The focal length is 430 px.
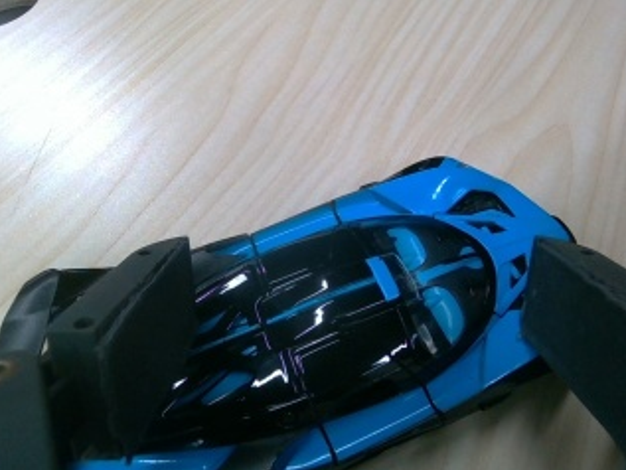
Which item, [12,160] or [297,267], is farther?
[12,160]

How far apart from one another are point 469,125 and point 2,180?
180 millimetres

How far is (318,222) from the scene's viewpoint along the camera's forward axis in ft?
0.349

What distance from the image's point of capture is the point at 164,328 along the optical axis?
78mm

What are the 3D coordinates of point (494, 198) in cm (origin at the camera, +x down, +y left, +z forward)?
(-1.0, -4.7, 11.1)

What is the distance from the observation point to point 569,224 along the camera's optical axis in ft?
0.472

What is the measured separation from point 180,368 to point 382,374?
1.57 inches

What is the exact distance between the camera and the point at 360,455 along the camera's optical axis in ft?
0.272

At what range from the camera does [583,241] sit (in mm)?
140

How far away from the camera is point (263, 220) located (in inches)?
5.88

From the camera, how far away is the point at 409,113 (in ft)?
0.563

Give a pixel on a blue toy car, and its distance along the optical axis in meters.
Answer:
(437, 192), 0.111 meters

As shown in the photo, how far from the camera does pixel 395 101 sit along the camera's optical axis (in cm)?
17.5

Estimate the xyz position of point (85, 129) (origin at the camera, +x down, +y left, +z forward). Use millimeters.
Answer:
(-43, 92, 174)

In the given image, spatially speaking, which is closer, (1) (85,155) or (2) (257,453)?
(2) (257,453)

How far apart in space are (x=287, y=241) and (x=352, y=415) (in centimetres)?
4.1

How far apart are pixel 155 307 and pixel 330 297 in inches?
1.41

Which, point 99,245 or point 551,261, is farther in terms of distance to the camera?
point 99,245
